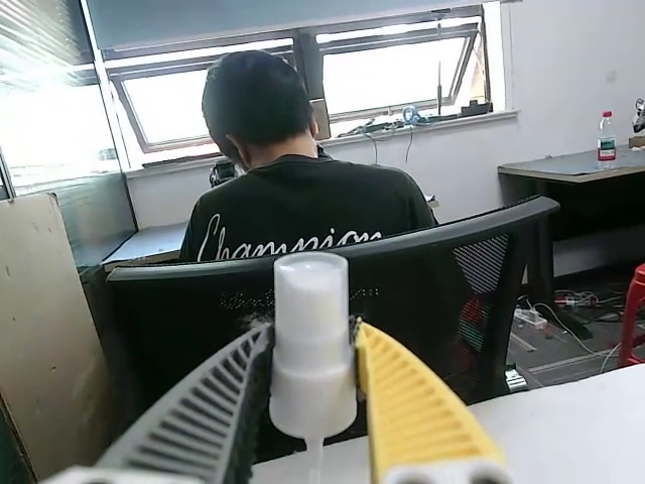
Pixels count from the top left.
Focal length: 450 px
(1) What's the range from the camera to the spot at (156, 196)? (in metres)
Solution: Maybe 2.28 metres.
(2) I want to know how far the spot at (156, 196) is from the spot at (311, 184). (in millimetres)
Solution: Straight line: 1695 millimetres.
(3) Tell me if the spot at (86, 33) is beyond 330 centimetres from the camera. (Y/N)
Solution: N.
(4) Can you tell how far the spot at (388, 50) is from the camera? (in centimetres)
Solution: It's about 239 centimetres away.
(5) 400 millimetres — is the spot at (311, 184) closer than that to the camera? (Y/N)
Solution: N.
